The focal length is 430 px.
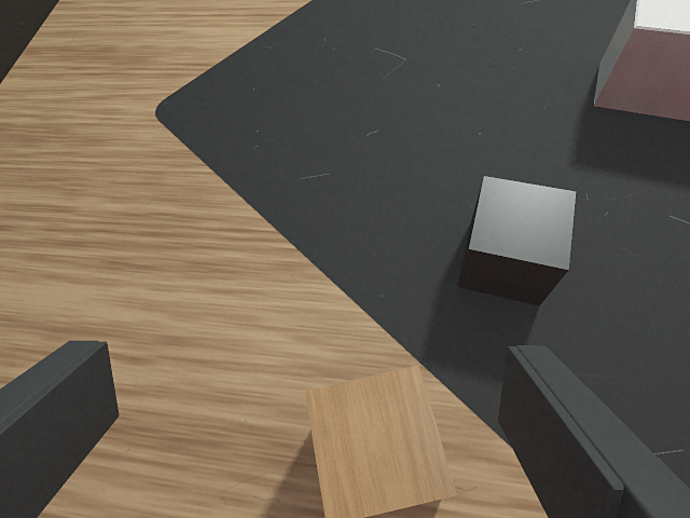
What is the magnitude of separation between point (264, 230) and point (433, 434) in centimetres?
13.7

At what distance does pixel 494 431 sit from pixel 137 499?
0.15 metres

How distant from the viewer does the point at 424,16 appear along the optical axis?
298 mm

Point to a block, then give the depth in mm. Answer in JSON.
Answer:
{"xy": [518, 241], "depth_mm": 169}

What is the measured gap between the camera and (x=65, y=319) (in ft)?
0.71

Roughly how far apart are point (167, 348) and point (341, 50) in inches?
8.66

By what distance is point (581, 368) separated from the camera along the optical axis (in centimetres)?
18.0

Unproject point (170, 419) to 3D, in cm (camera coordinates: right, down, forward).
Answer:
(-7.7, 7.1, 18.8)

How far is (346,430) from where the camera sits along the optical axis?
14.1cm

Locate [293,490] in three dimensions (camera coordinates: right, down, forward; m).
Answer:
(-0.020, 0.092, 0.170)

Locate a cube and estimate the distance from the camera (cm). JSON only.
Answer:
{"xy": [377, 445], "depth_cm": 13.8}

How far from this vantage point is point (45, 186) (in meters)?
0.26

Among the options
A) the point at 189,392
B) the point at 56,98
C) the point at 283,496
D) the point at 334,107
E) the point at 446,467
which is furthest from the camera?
the point at 56,98

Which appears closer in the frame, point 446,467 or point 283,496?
point 446,467

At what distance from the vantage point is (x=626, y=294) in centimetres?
19.3

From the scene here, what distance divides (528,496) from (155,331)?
17.7cm

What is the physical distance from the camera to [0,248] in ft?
0.80

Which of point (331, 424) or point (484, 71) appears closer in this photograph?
point (331, 424)

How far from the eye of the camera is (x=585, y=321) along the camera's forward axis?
18.9 centimetres
